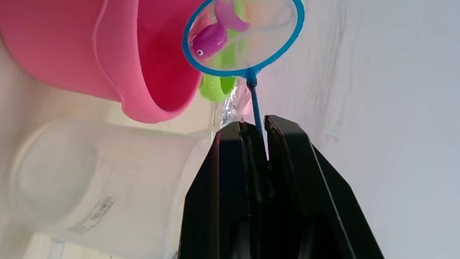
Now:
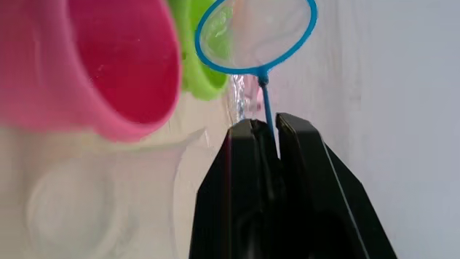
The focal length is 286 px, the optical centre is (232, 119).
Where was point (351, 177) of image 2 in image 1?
on the gripper
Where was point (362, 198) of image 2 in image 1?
on the gripper
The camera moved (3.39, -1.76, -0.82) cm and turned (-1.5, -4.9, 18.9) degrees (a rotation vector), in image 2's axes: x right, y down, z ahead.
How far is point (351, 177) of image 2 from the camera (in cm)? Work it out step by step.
Same point in image 1: it moves with the camera, so can't triangulate
Depth ≈ 6.4 cm
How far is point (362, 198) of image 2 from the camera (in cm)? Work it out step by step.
Same point in image 1: it moves with the camera, so can't triangulate
Depth ≈ 6.0 cm
